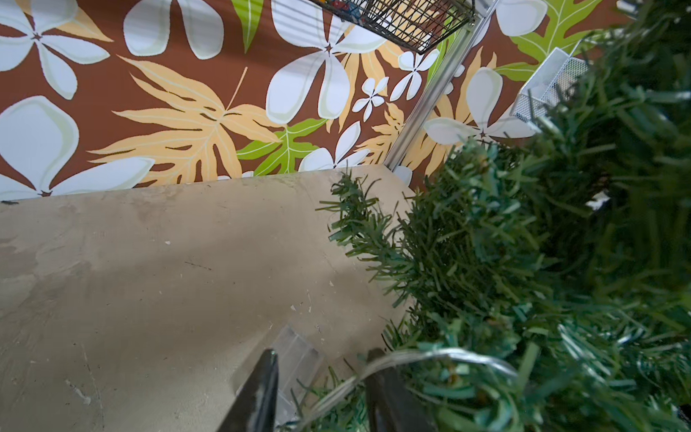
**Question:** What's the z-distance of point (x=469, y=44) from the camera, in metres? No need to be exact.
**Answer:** Point (x=469, y=44) sits about 0.67 m away.

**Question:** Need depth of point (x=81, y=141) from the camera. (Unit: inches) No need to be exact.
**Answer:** Roughly 12 in from the viewpoint.

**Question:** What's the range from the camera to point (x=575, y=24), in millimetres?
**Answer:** The depth is 555 mm.

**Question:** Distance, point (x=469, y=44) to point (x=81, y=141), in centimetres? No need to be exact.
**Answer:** Just about 75 cm.

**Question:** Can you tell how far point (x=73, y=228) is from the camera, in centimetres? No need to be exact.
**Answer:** Somewhere near 28 cm.

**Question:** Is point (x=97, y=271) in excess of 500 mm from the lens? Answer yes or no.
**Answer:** no

